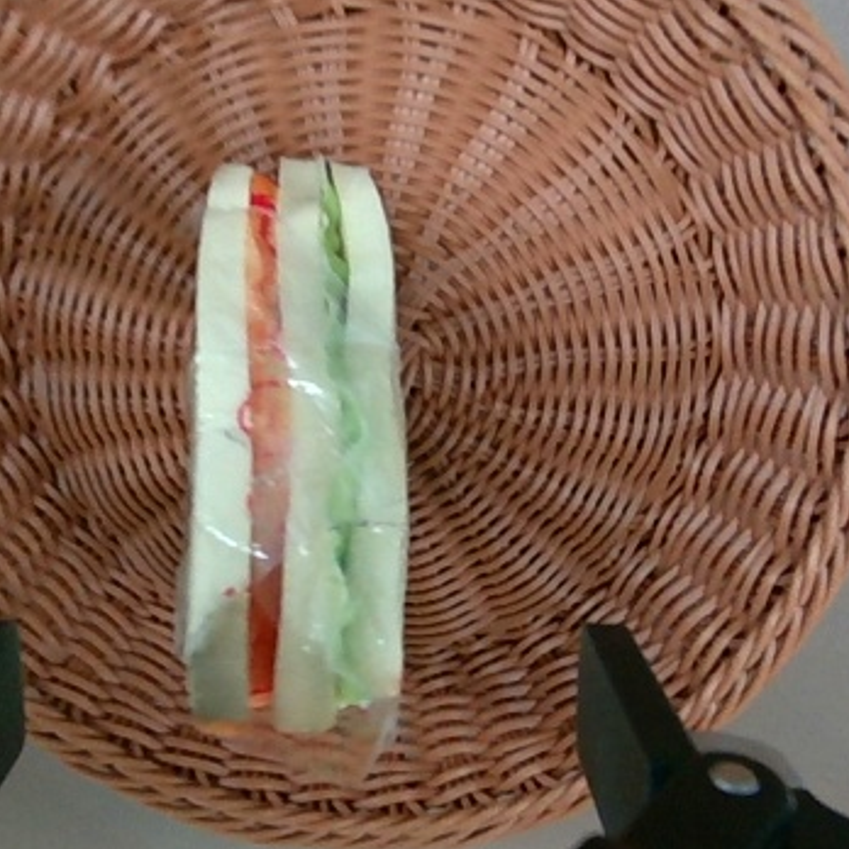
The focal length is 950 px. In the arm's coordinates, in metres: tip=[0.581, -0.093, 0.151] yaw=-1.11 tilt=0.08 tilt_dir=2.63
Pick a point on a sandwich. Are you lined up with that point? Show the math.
Sandwich: at (293, 445)
Where the gripper would land: (330, 544)
Error right in the picture ≈ -0.009 m
Error up in the picture ≈ 0.018 m
Picture right, in the arm's axes = (cos(yaw), sin(yaw)) = (cos(-1.11), sin(-1.11)) = (0.445, -0.896)
Picture up, in the arm's axes = (-sin(yaw), cos(yaw)) = (0.896, 0.445)
Move = error right × picture right + error up × picture up = -0.009 × (0.445, -0.896) + 0.018 × (0.896, 0.445) = (0.012, 0.016) m
Goal = tip + move = (0.581, -0.093) + (0.012, 0.016) = (0.593, -0.077) m
Length of the move = √(0.012² + 0.016²) = 0.02000 m
Lined up (within 0.02 m)? 0.02000 ≥ 0.02, so no
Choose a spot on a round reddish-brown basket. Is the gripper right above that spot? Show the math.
Round reddish-brown basket: at (640, 225)
Where the gripper would land: (330, 544)
Error right in the picture ≈ 0.083 m
Error up in the picture ≈ 0.058 m
Picture right, in the arm's axes = (cos(yaw), sin(yaw)) = (cos(-1.11), sin(-1.11)) = (0.445, -0.896)
Picture up, in the arm's axes = (-sin(yaw), cos(yaw)) = (0.896, 0.445)
Move = error right × picture right + error up × picture up = 0.083 × (0.445, -0.896) + 0.058 × (0.896, 0.445) = (0.089, -0.049) m
Goal = tip + move = (0.581, -0.093) + (0.089, -0.049) = (0.670, -0.142) m
Length of the move = √(0.089² + (-0.049)²) = 0.102 m
Lined up (within 0.02 m)? 0.102 ≥ 0.02, so no
